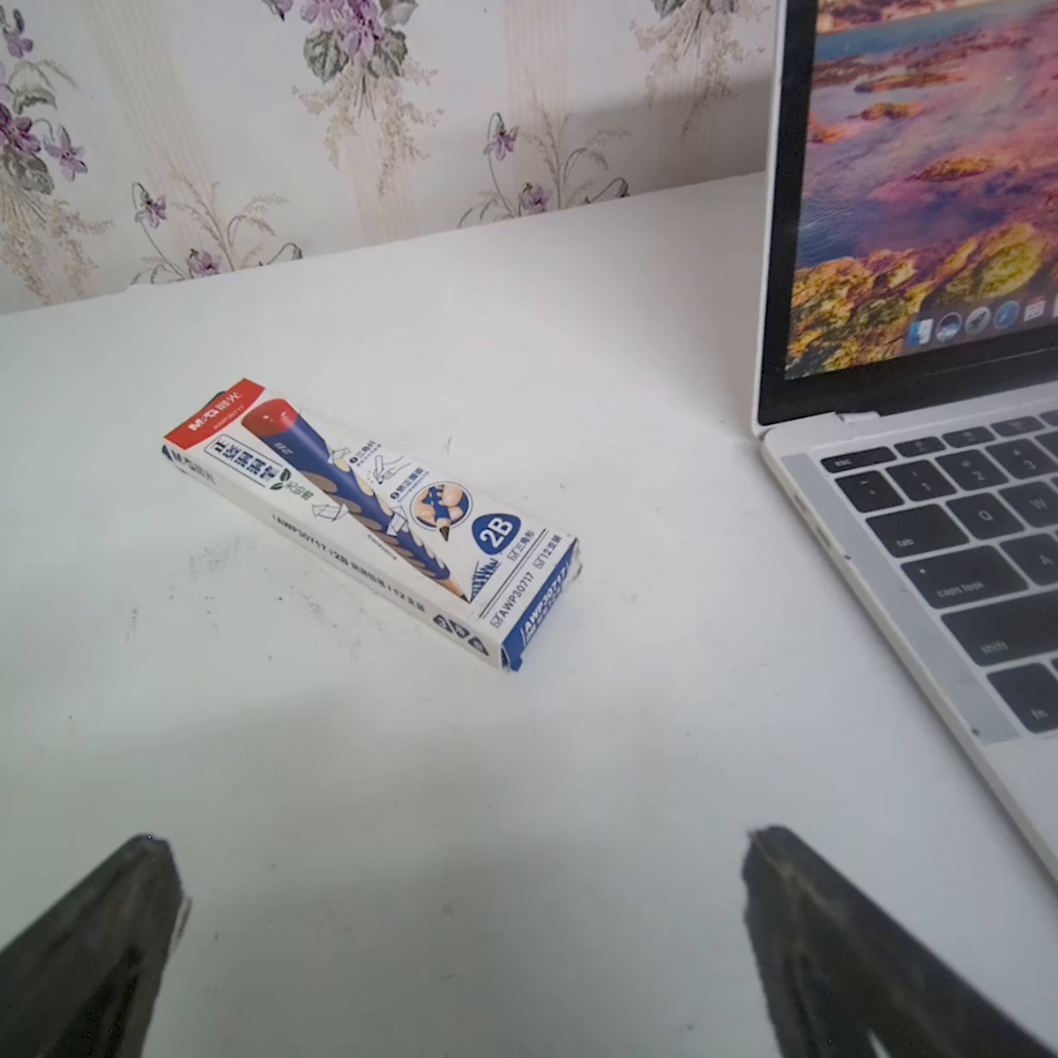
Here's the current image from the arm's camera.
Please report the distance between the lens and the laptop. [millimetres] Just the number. 231
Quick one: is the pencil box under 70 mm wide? Yep
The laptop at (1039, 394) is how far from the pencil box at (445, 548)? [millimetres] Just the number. 238
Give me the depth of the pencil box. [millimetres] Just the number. 207
